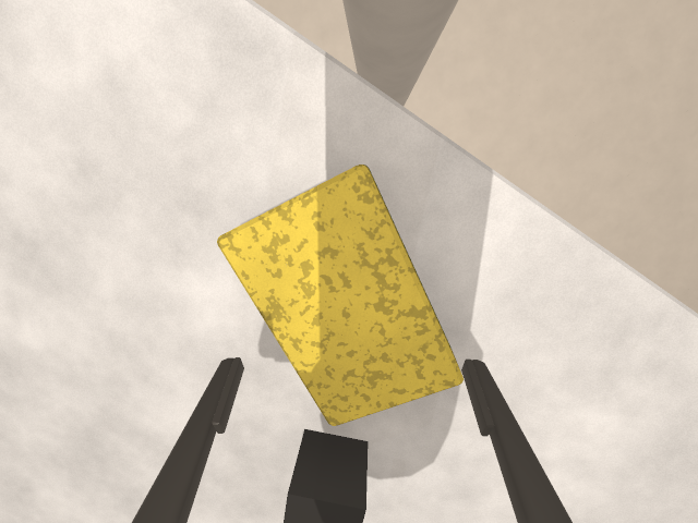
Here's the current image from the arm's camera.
**Advance the TCP 17 cm along its approach direction: would it remain short of point (63, 202)? Yes or no?**
no

**I need to line up with point (63, 202). How far sideways? A rough figure will do.**
left 16 cm

**To center the gripper on the cube near (328, 481), go left or right?**
left

**does the gripper need to shift right to line up with point (417, 8)
Yes or no?**
yes

**how far is point (339, 253) away from the gripper tips
A rough figure will do.**
about 5 cm

**Camera-to-sponge near (344, 299) range? A rough figure will do.**
about 14 cm

**Along the approach axis only, how far from the fingertips to point (417, 8)? A rough figure will do.**
about 17 cm

